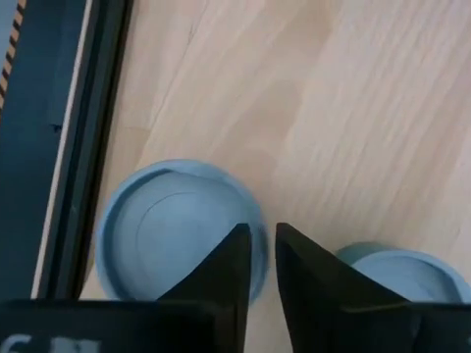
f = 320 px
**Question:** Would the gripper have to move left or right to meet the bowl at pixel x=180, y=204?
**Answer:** left

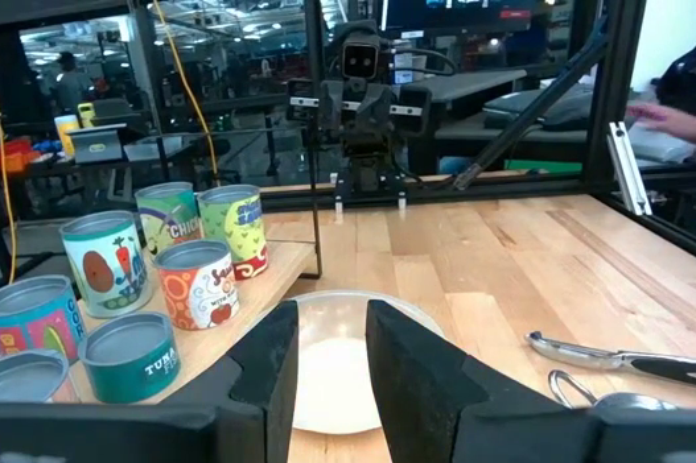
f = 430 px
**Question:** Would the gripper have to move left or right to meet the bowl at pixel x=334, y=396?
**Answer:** right

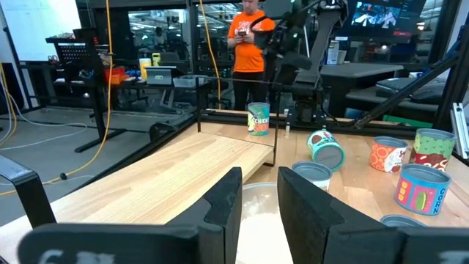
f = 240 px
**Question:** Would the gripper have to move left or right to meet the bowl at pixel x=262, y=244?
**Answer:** right

